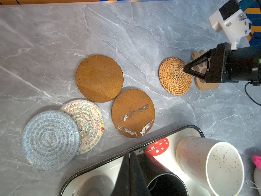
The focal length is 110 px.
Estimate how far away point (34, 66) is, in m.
0.241
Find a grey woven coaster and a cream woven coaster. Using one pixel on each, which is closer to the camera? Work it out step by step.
Grey woven coaster: pixel (50, 140), depth ≈ 21.8 cm
Cream woven coaster: pixel (90, 118), depth ≈ 24.6 cm
Depths: 21.8 < 24.6
Closer: grey woven coaster
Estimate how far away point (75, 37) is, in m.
0.276
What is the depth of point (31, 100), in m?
0.229
